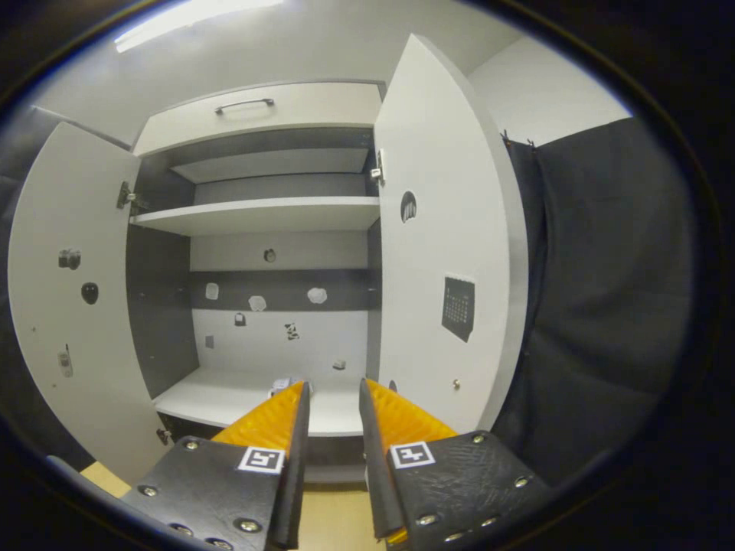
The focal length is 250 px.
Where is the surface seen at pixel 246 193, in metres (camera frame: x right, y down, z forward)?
(-0.331, -0.267, 0.606)

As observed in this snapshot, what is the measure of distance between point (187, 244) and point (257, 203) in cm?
40.4

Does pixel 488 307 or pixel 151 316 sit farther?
pixel 151 316

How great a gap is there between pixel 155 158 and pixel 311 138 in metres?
0.345

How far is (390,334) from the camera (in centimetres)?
32.6

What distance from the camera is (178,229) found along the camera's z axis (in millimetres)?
463

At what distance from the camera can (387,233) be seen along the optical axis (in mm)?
344

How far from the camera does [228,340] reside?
0.616 m

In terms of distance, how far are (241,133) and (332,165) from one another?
0.272 m

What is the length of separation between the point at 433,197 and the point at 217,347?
0.723 metres

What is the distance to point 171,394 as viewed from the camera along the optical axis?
0.396 m

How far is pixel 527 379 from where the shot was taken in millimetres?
742

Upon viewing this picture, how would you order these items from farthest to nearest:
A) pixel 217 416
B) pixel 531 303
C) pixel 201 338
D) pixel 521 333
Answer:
pixel 531 303 → pixel 201 338 → pixel 217 416 → pixel 521 333

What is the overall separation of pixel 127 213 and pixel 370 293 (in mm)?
580

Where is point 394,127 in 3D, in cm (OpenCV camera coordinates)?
(4.3, -21.4, 26.5)

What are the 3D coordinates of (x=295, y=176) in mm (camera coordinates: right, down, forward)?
(-191, -319, 626)

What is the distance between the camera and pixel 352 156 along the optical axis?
1.722ft

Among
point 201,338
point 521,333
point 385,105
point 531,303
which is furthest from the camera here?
point 531,303

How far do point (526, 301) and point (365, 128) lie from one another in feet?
1.368

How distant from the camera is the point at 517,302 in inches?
4.40

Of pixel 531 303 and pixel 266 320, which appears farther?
pixel 531 303

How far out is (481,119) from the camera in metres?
0.111
